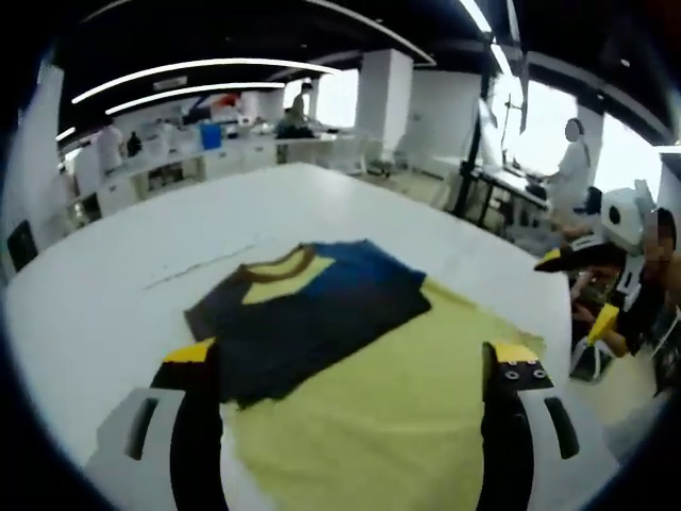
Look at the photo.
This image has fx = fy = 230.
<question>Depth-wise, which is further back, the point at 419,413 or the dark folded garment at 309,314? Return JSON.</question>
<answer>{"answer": "dark folded garment at 309,314"}</answer>
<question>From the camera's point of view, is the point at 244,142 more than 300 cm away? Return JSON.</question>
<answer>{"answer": false}</answer>
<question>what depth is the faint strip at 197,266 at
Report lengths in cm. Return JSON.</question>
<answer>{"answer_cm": 32.9}</answer>
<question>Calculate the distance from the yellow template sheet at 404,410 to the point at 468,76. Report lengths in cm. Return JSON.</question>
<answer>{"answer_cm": 523.0}</answer>
